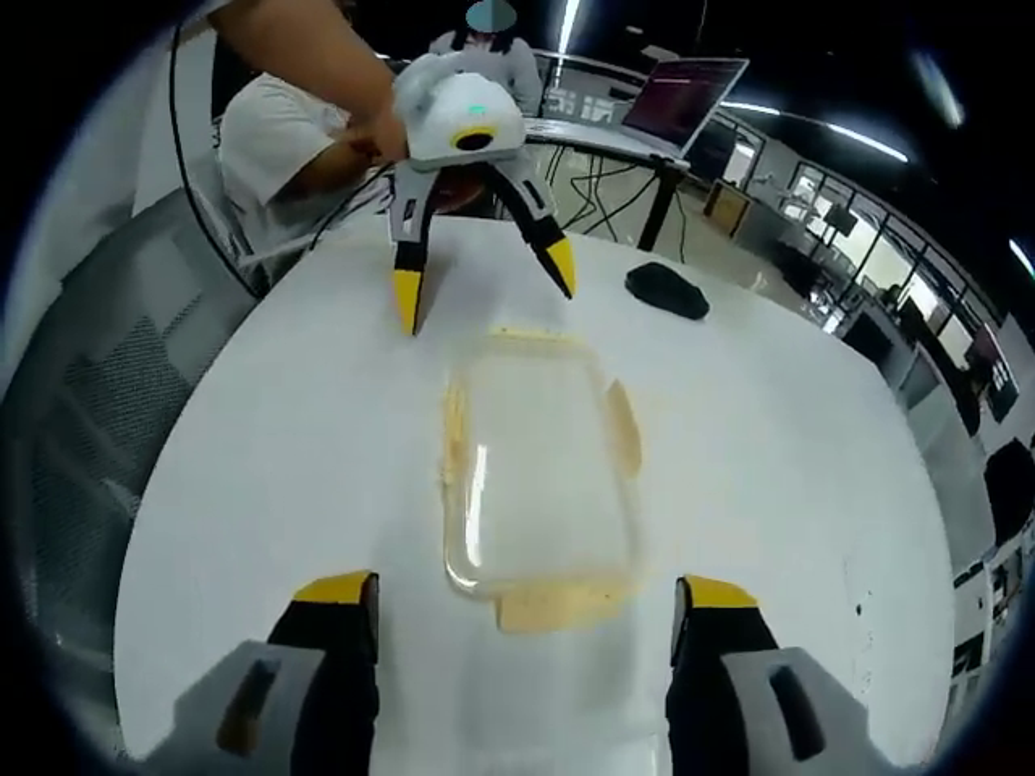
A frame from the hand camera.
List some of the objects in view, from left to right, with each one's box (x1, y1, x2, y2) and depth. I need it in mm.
- clear plastic tray: [443, 333, 640, 600], 199 mm
- black computer mouse: [626, 262, 710, 320], 332 mm

